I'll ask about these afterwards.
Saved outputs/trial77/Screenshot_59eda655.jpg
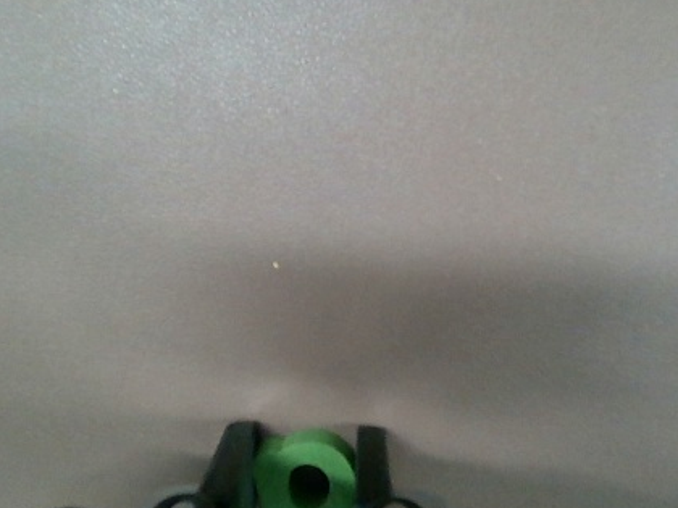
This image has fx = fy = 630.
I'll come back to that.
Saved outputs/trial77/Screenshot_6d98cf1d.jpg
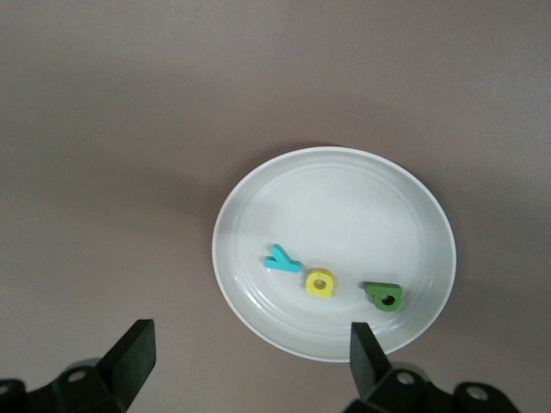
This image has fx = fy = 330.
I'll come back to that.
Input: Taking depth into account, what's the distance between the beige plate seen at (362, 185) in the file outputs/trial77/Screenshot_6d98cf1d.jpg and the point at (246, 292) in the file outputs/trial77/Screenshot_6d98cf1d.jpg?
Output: Approximately 15 cm.
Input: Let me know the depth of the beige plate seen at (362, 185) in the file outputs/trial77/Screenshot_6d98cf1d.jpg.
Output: The depth is 27 cm.
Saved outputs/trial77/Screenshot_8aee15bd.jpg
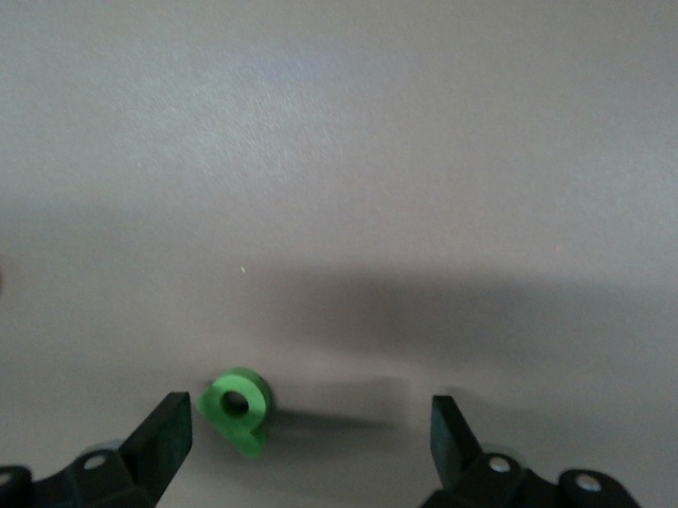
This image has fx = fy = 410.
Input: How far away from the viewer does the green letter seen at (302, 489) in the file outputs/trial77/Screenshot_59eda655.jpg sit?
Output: Maybe 15 cm.
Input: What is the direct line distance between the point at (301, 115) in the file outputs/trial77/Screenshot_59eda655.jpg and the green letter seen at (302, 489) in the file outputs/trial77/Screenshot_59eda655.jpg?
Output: About 9 cm.
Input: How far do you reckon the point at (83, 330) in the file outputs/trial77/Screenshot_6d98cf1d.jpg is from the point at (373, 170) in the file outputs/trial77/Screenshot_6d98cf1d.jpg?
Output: Just about 38 cm.
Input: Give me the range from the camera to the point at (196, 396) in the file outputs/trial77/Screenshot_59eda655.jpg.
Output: Estimated at 16 cm.
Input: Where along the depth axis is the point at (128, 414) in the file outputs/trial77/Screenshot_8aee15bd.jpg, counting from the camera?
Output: It's roughly 17 cm from the lens.
